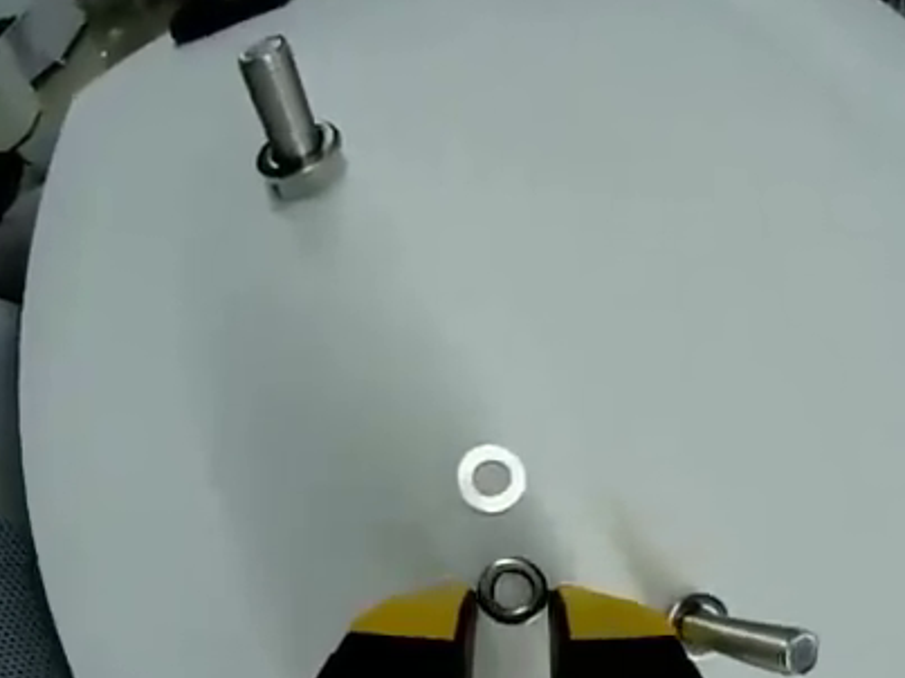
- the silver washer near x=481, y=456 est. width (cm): 1.9
